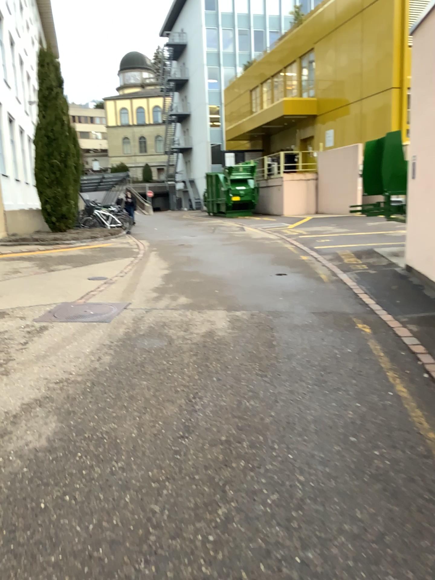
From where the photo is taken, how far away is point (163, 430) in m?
2.75

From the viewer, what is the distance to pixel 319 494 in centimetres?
220

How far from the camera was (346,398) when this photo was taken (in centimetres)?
314

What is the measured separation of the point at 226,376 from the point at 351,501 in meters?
1.50

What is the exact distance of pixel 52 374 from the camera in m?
3.59

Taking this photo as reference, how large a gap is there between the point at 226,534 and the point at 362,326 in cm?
306

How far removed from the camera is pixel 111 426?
2809 millimetres

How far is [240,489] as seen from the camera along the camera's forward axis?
7.32 ft

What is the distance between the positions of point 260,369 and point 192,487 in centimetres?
150

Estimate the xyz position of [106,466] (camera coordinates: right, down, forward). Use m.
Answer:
(-0.56, 0.92, 2.41)

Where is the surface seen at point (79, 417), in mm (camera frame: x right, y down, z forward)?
(-842, 817, 2926)

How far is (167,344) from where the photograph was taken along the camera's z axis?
4.20 meters

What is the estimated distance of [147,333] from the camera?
14.8 feet

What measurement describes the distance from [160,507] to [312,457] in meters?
0.84

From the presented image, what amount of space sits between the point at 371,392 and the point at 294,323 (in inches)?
61.1

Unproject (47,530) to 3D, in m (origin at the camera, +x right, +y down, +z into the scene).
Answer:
(-0.70, 1.02, 1.98)

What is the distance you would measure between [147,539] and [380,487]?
1.10 meters

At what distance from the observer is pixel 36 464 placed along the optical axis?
2445 millimetres
